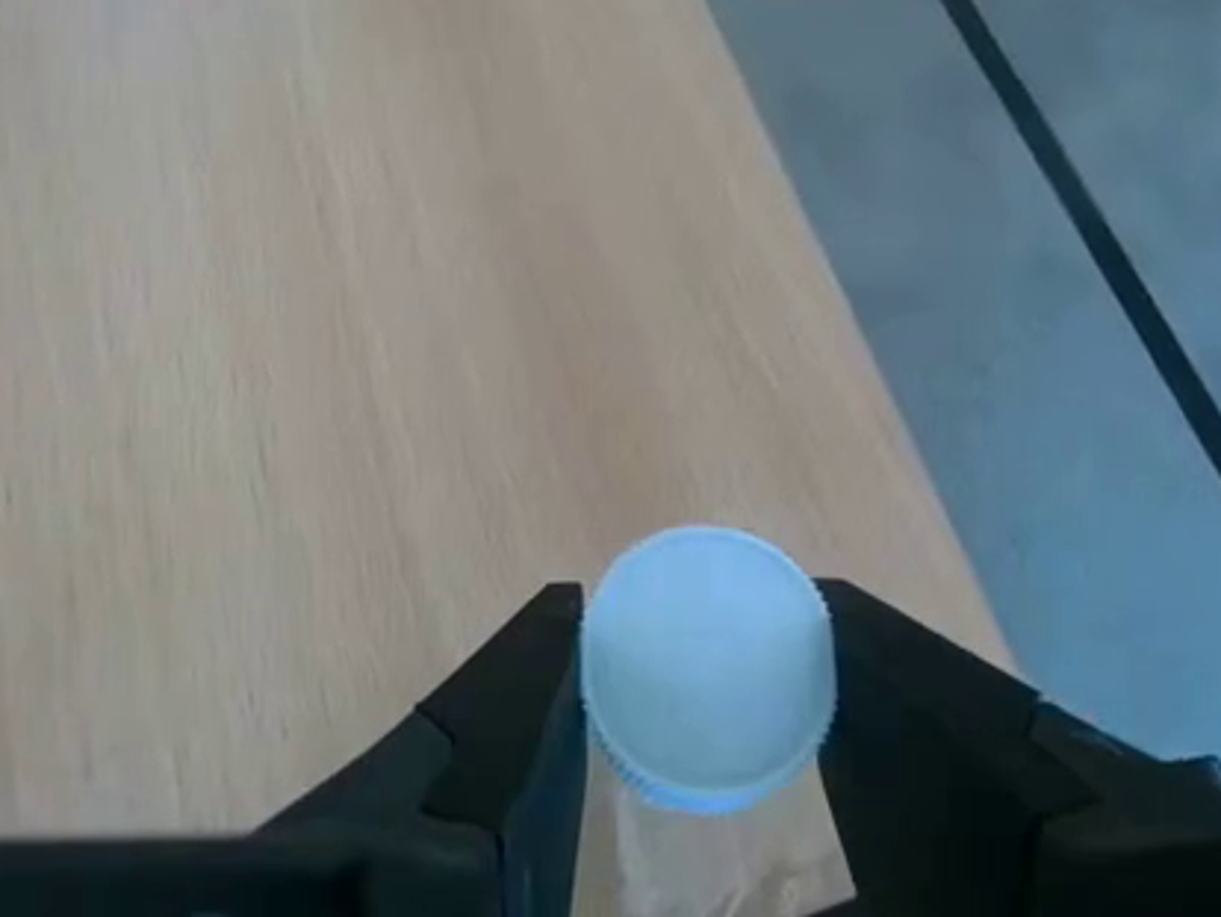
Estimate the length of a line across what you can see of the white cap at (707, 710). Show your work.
Physical span ≈ 2.8 cm
Opposite edges: (707, 529), (707, 812)
Span in the image = 812 - 529 = 283 px
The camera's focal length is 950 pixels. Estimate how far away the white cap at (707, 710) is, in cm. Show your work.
Depth = focal length * physical span / span in the image = 950 * 2.8 / 283 = 9.4 cm
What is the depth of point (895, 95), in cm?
170.9
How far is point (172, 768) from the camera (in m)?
0.144
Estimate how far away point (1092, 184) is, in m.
1.734
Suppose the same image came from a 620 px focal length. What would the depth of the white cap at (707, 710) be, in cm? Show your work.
Depth = focal length * physical span / span in the image = 620 * 2.8 / 283 = 6.1 cm
